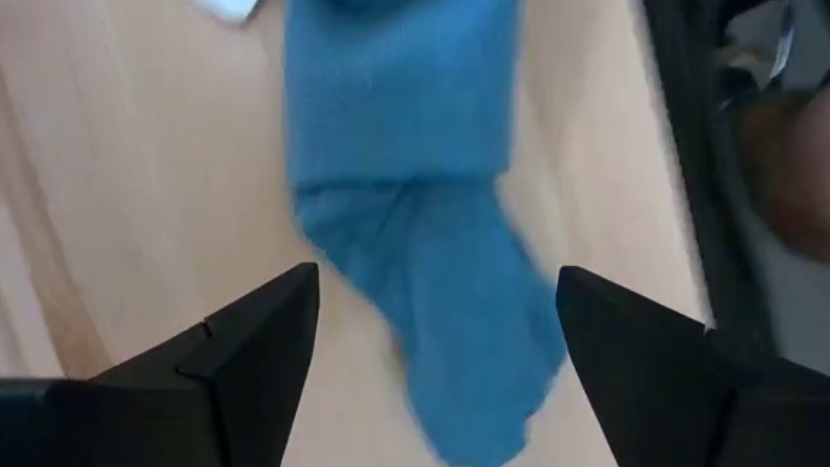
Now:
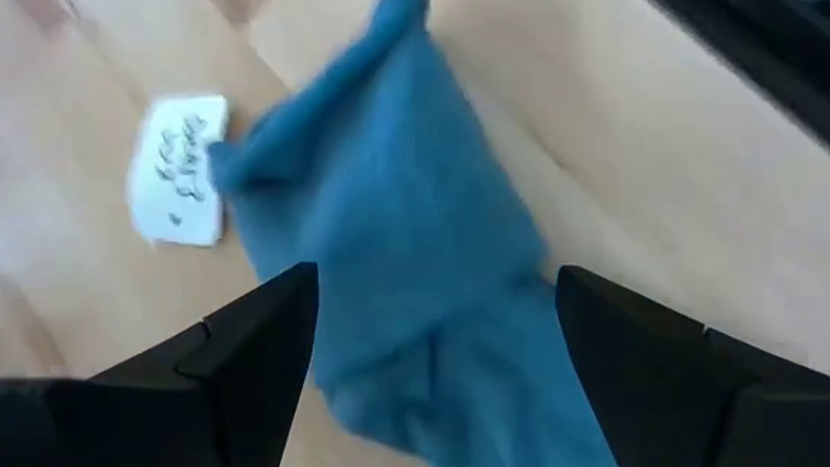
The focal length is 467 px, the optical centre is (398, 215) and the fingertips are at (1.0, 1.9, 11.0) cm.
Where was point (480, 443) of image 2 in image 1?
[397, 283]
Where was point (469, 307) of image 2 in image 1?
[440, 178]
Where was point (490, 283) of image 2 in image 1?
[462, 170]
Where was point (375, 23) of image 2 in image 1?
out of view
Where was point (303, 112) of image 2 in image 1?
out of view
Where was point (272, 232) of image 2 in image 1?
[321, 44]
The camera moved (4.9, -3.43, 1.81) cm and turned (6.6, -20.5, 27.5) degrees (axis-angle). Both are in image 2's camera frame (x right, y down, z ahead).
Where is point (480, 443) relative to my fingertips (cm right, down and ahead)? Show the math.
Same point in image 1: (397, 283)
Lens distortion: small
With the camera's turn undone = (397, 283) rotated by (-6.6, 20.5, -27.5) degrees = (617, 295)
Disparity in y = 295 - 443 = -148 px
Pixels from centre = 295 - 215 = 80 px
Depth = (focal length × move down - pixels from centre × move ahead) / disparity = (467 × (-3.43) - 80 × 1.81) / (-148) = (-1601.81 - 144.8) / (-148) = -1746.61 / (-148) = 11.8 cm
Right of the camera = (x - centre x) × depth / focal length = (480 - 398) × 11.8 / 467 = 2.1 cm
Down from the camera = (y - centre y) × depth / focal length = (443 - 215) × 11.8 / 467 = 5.8 cm
From the fingertips = (right, down, depth) - fingertips = (2.1, 5.8, 11.8) - (1.0, 1.9, 11.0) = (1.1, 3.9, 0.8) cm
Between the fingers? no
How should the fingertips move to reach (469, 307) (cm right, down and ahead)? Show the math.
Same point in image 1: (440, 178)
Lens distortion: small
With the camera's turn undone = (440, 178) rotated by (-6.6, 20.5, -27.5) degrees = (603, 171)
Disparity in y = 171 - 307 = -136 px
Pixels from centre = 171 - 215 = -44 px
Depth = (focal length × move down - pixels from centre × move ahead) / disparity = (467 × (-3.43) - (-44) × 1.81) / (-136) = (-1601.81 - (-79.64)) / (-136) = -1522.17 / (-136) = 11.2 cm
Right of the camera = (x - centre x) × depth / focal length = (469 - 398) × 11.2 / 467 = 1.7 cm
Down from the camera = (y - centre y) × depth / focal length = (307 - 215) × 11.2 / 467 = 2.2 cm
From the fingertips = (right, down, depth) - fingertips = (1.7, 2.2, 11.2) - (1.0, 1.9, 11.0) = (0.7, 0.3, 0.2) cm
Between the fingers? yes
